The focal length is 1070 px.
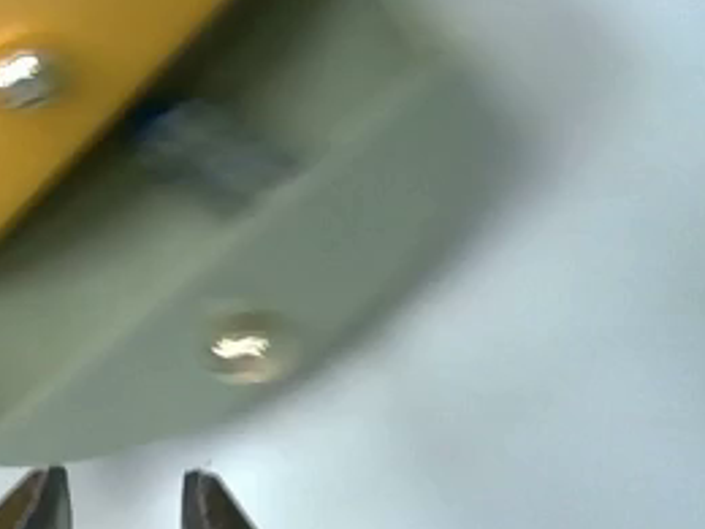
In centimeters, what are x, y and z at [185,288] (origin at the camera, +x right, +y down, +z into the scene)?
(-4.9, 0.7, 31.0)

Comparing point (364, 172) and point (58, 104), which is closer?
point (364, 172)

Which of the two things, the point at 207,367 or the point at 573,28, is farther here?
the point at 573,28

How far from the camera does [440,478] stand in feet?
1.137

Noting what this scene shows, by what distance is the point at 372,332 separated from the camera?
1.255ft

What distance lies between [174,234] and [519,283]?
5.19 inches

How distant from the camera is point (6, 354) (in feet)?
1.234

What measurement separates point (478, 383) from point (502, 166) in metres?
0.075

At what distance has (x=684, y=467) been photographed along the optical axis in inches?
12.03

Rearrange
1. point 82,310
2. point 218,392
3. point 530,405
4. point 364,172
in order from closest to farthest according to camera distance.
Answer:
point 364,172 < point 530,405 < point 218,392 < point 82,310

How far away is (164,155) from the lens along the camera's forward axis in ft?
1.287

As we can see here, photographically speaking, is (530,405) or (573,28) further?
(573,28)

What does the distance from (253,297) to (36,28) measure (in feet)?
0.371

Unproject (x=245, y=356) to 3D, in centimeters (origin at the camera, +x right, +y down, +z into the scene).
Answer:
(-3.5, 3.0, 34.7)

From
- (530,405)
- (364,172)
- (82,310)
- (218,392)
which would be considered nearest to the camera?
(364,172)

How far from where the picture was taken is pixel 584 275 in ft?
1.129

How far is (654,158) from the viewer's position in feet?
1.132

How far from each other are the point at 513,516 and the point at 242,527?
8.71 inches

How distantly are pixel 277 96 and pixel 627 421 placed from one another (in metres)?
0.171

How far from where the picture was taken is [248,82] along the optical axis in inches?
15.98

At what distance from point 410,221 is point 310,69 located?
0.080 m

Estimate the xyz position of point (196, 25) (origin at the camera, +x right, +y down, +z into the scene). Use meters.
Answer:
(-0.053, -0.080, 0.364)

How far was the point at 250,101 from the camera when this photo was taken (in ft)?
1.324
